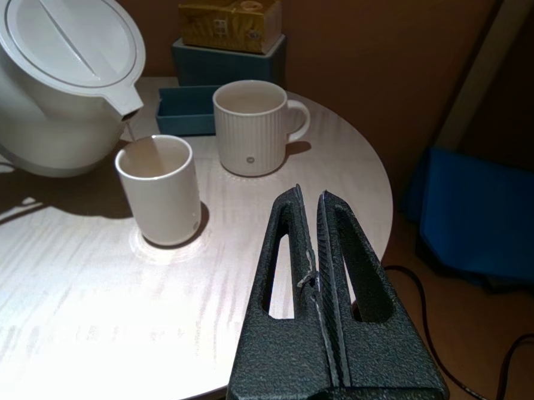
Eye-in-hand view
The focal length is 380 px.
Does the handled white mug located at column 252, row 103 stretch wider than 23 cm? No
What's the camera's distance to the handle located at column 295, row 105? Roughly 48 cm
